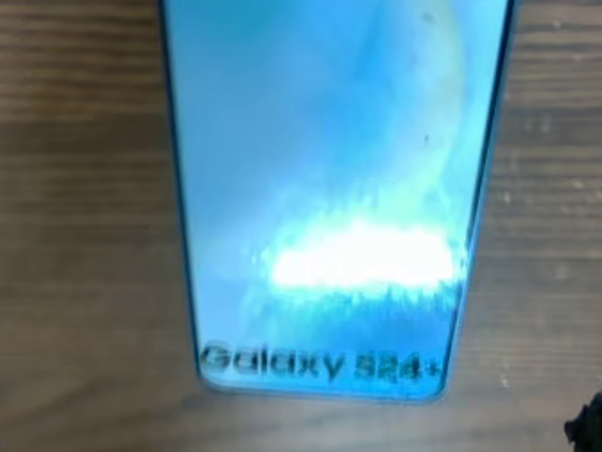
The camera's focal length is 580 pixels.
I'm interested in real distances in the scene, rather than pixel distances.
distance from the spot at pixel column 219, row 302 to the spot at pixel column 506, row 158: 3.3 in
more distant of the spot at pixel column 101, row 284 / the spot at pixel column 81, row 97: the spot at pixel column 101, row 284
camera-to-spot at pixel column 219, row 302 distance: 6.4 in
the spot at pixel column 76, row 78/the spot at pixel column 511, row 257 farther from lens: the spot at pixel column 511, row 257
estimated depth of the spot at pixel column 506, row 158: 5.8 in
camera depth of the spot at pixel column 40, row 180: 6.1 in
